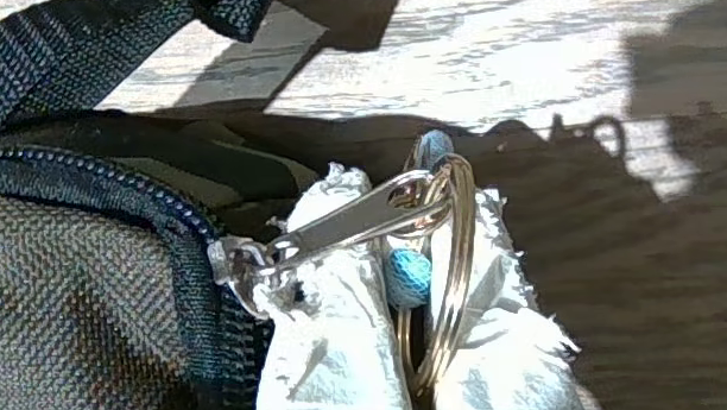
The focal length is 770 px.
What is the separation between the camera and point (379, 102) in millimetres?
259

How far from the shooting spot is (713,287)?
23.9cm

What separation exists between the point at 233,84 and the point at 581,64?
117mm

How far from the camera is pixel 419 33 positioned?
0.253 metres

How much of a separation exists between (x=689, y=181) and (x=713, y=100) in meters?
0.025

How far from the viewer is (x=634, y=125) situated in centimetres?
24.1

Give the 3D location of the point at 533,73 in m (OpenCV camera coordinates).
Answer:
(0.053, -0.041, 0.246)

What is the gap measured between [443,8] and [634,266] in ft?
0.334

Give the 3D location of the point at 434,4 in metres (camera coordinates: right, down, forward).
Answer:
(0.022, -0.064, 0.251)

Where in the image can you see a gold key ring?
[454,292]

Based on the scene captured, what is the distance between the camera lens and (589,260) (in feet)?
0.811

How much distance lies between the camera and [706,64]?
0.234m

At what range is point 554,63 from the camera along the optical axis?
24.4cm

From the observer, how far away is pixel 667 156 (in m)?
0.239
